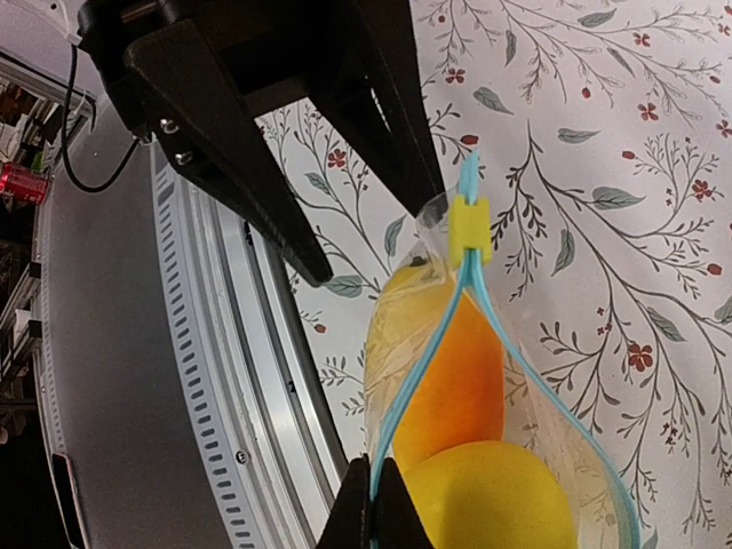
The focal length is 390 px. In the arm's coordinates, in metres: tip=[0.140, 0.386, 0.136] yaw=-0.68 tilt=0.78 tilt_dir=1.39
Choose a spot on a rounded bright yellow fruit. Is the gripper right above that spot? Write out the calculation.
Rounded bright yellow fruit: pixel (486, 494)
Going straight down, the gripper lands at: (429, 436)
Offset right in the picture ~ 0.026 m
Offset up in the picture ~ -0.012 m
Picture right, in the arm's axes = (cos(yaw), sin(yaw)) = (cos(-0.68), sin(-0.68)) = (0.778, -0.629)
Picture up, in the arm's axes = (-sin(yaw), cos(yaw)) = (0.629, 0.778)
Move = offset right * picture right + offset up * picture up = 0.026 * (0.778, -0.629) + (-0.012) * (0.629, 0.778) = (0.013, -0.026) m
Goal = tip + move = (0.140, 0.386) + (0.013, -0.026) = (0.153, 0.360) m
Distance to move = sqrt(0.013**2 + (-0.026)**2) = 0.029 m
Lined up (within 0.02 m)? 0.029 >= 0.02, so no
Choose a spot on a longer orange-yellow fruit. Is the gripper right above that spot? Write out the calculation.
Longer orange-yellow fruit: pixel (455, 406)
Going straight down, the gripper lands at: (429, 436)
Offset right in the picture ~ 0.009 m
Offset up in the picture ~ 0.011 m
Picture right, in the arm's axes = (cos(yaw), sin(yaw)) = (cos(-0.68), sin(-0.68)) = (0.778, -0.629)
Picture up, in the arm's axes = (-sin(yaw), cos(yaw)) = (0.629, 0.778)
Move = offset right * picture right + offset up * picture up = 0.009 * (0.778, -0.629) + 0.011 * (0.629, 0.778) = (0.014, 0.003) m
Goal = tip + move = (0.140, 0.386) + (0.014, 0.003) = (0.154, 0.389) m
Distance to move = sqrt(0.014**2 + 0.003**2) = 0.014 m
Lined up (within 0.02 m)? 0.014 < 0.02, so yes
